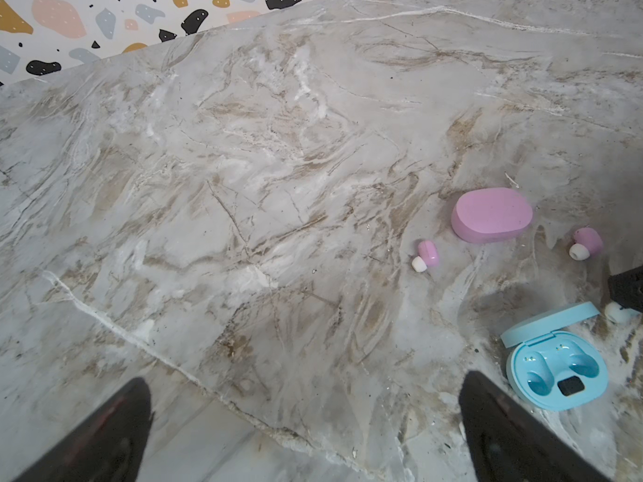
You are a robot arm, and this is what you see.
Question: Suppose you drive the end effector forward by 0.37 m. Would you still come up short of the pink charging case at (492,212)? Answer yes or no.
Answer: No

Question: How far past the fingertips, in the pointing direction, is the blue charging case at (557,373)?
Answer: Around 0.076 m

Question: Relative to my gripper, is the blue charging case at (557,373) on the left or the right?
Answer: Right

